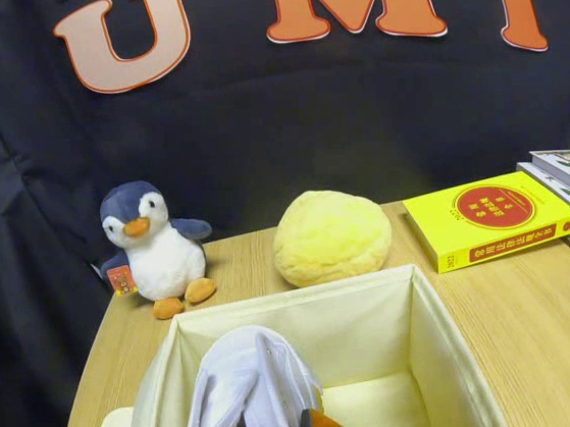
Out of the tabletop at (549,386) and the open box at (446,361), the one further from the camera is the tabletop.
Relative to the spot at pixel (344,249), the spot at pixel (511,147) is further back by 0.239 m.
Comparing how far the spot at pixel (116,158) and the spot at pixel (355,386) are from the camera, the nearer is the spot at pixel (355,386).
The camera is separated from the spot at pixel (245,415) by 0.111 m.
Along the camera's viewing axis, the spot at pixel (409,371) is 0.284 m out.
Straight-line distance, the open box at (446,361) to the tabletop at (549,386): 0.200 m.
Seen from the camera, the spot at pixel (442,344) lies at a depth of 0.183 m.
